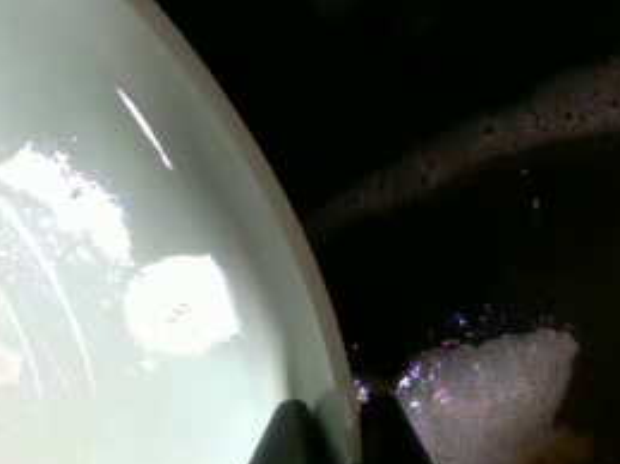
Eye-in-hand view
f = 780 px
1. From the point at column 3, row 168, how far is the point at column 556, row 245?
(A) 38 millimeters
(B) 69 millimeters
(B)
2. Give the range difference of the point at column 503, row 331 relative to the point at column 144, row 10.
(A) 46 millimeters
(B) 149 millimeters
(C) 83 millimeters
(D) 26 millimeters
(D)
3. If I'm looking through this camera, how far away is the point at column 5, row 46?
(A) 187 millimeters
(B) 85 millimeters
(B)
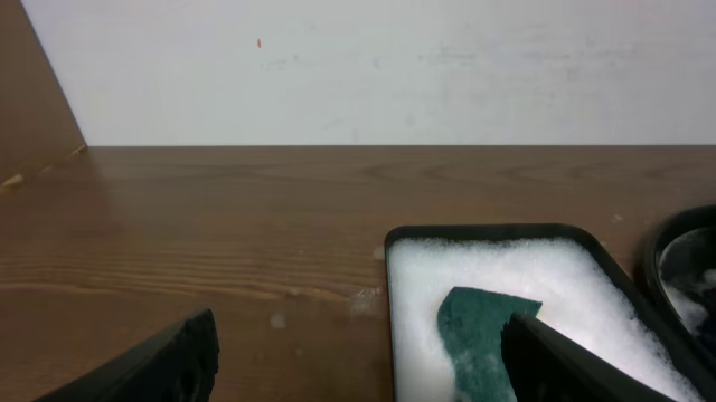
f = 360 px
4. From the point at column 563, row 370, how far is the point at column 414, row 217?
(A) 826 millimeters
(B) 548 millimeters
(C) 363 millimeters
(C)
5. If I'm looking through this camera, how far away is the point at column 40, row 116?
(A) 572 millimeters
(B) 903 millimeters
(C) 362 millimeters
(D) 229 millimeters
(A)
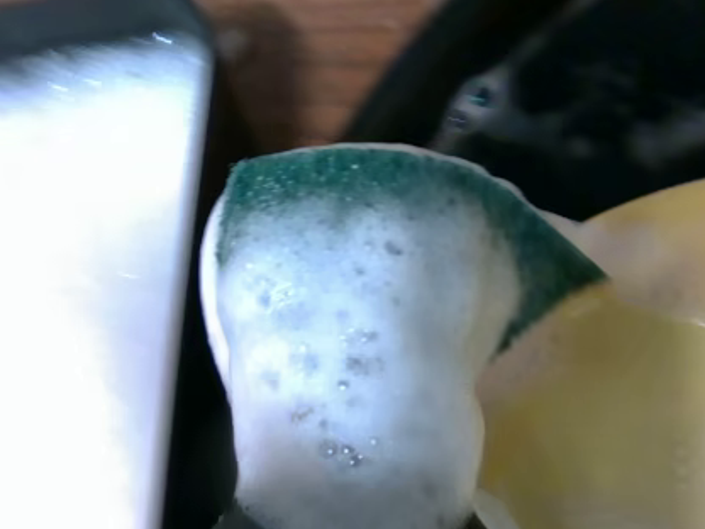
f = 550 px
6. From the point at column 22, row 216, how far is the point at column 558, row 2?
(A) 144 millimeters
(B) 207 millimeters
(A)
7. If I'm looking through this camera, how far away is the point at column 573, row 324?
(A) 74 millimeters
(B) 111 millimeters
(B)
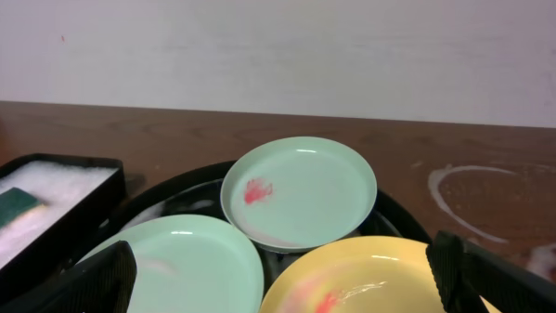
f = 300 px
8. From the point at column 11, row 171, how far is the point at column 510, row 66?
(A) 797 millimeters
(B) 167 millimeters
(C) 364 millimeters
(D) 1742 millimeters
(A)
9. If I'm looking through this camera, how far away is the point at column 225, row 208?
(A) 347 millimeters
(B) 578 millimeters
(A)
